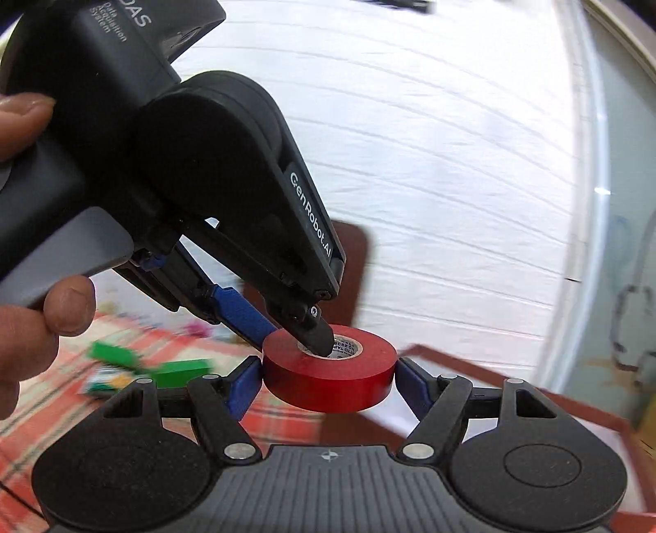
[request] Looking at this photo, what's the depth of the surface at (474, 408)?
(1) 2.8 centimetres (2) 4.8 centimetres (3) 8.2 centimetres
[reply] 3
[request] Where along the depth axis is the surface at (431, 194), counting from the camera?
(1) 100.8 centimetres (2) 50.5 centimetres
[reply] 2
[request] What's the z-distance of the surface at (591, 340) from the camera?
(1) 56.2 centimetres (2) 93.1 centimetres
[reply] 1
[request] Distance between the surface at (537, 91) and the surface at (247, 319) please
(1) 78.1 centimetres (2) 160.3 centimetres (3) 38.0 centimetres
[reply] 1
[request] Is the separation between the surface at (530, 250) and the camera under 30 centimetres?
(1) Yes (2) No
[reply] 2
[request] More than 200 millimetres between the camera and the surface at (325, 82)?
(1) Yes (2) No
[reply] 1
